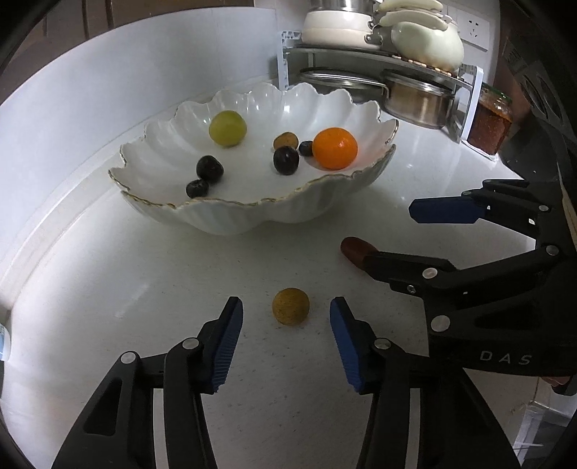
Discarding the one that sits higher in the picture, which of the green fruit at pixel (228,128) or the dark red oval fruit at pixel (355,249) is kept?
The dark red oval fruit.
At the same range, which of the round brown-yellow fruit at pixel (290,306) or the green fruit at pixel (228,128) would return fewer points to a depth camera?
The round brown-yellow fruit.
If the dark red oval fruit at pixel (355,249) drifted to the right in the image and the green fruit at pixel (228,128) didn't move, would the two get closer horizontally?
No.
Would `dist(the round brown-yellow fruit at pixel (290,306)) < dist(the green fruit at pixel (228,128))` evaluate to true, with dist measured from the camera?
Yes.
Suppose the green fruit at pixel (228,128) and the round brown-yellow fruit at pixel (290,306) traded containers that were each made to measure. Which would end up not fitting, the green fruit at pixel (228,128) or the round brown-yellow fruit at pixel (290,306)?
The green fruit.
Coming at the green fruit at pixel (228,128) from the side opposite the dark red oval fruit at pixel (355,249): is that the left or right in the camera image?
Left.
